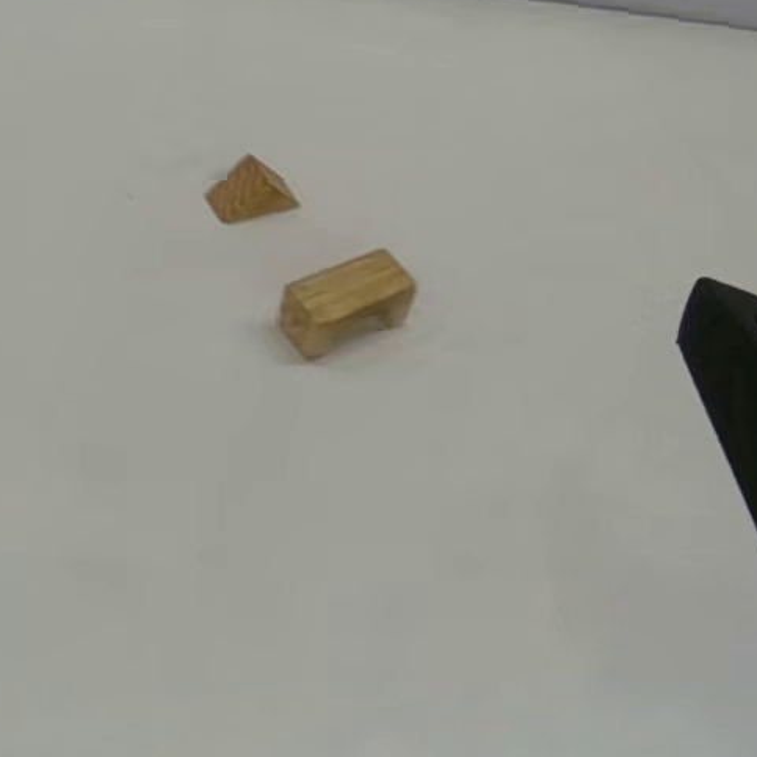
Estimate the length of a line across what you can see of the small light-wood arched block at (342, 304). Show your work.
Real span: about 6.9 cm
Edge pixels: (281, 330), (411, 276)
Apparent span = sqrt((411 - 281)^2 + (330 - 276)^2) = 141 px
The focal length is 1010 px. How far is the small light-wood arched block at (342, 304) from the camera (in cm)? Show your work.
Depth = focal length * real span / apparent span = 1010 * 6.9 / 141 = 49.4 cm
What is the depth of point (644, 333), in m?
0.533
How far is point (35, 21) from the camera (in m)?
0.635
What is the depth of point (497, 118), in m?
0.632
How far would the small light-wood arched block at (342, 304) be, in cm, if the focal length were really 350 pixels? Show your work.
Depth = focal length * real span / apparent span = 350 * 6.9 / 141 = 17.1 cm
